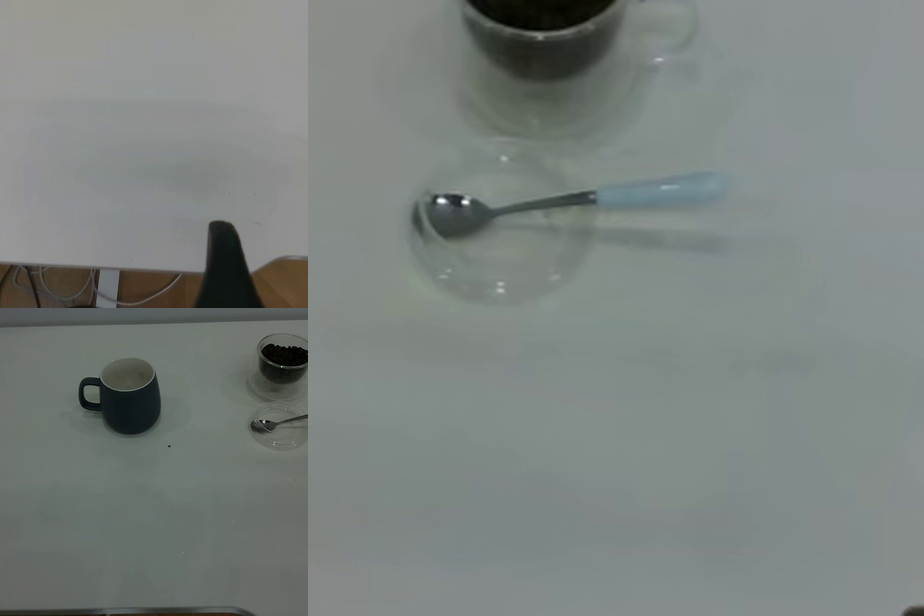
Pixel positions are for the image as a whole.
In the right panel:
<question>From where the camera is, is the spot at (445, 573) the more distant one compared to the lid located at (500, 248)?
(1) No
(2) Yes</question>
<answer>1</answer>
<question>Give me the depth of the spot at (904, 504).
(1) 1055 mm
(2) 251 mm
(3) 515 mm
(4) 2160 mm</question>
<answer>3</answer>
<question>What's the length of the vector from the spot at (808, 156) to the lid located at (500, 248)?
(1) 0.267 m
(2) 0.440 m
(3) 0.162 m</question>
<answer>3</answer>
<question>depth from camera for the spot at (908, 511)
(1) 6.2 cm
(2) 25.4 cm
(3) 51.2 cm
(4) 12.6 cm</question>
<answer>3</answer>
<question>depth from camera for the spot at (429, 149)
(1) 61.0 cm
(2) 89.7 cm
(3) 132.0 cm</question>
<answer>1</answer>
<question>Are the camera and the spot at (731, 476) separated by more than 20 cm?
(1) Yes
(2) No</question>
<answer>1</answer>
